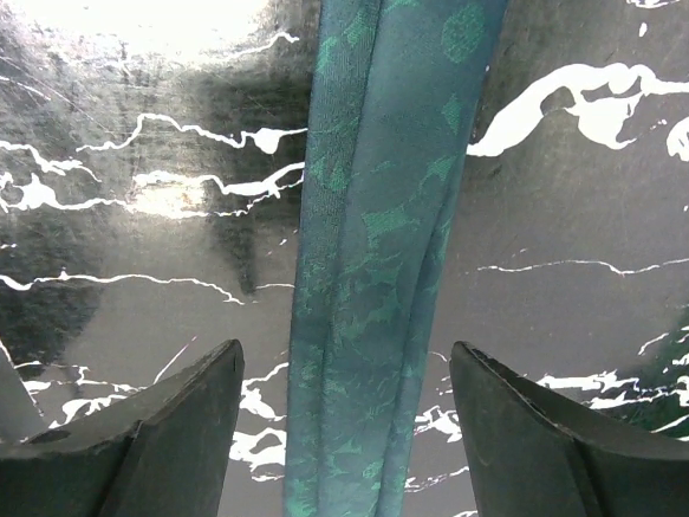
(1) Is the fabric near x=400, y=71 inside 2 inches of the manipulator's finger tips?
Solution: No
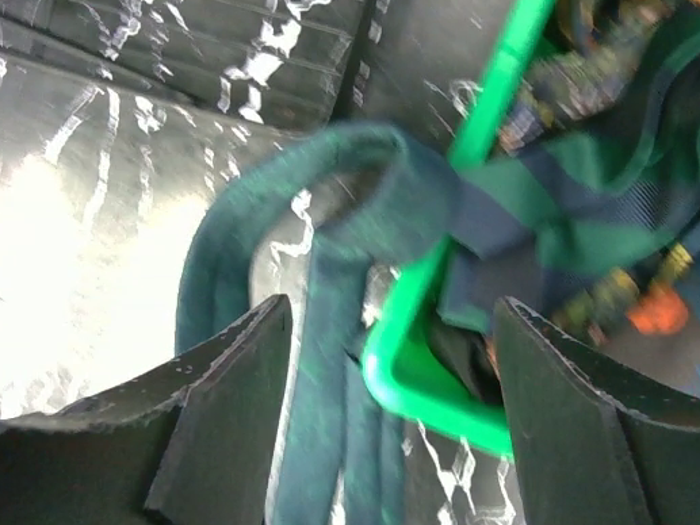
(2) Is the fabric near x=340, y=430 inside 5 inches of the manipulator's finger tips?
Solution: No
